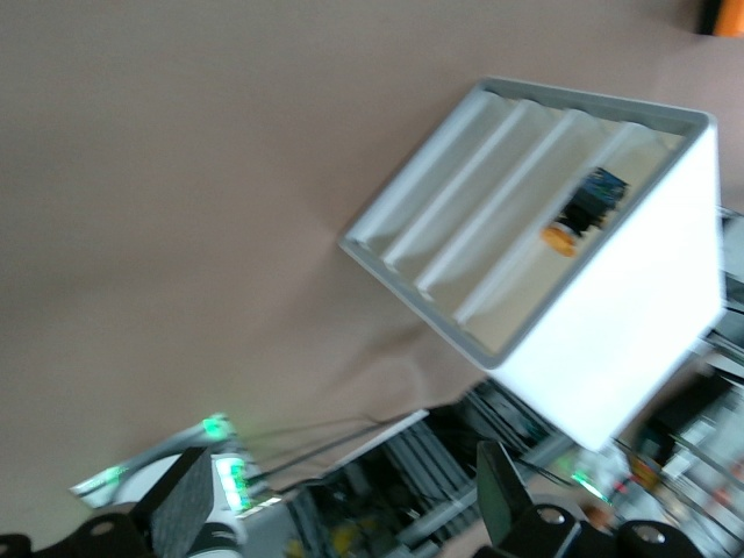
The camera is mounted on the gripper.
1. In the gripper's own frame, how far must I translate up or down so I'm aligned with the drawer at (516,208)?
up: 11.4 centimetres
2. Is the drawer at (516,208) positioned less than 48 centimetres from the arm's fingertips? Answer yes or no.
yes
